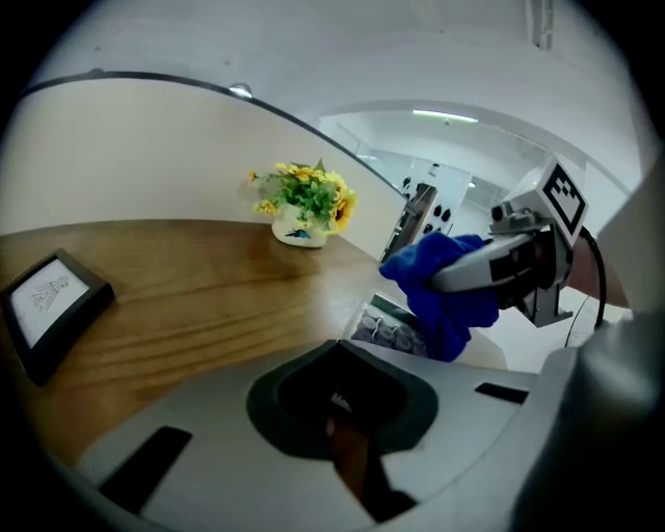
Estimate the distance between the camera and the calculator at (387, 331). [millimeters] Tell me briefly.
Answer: The calculator at (387, 331) sits about 148 mm away.
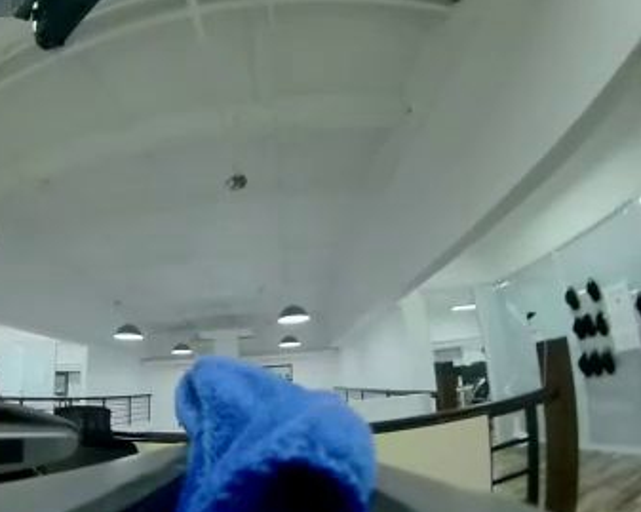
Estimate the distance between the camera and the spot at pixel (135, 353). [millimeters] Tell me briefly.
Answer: The spot at pixel (135, 353) sits about 5979 mm away.
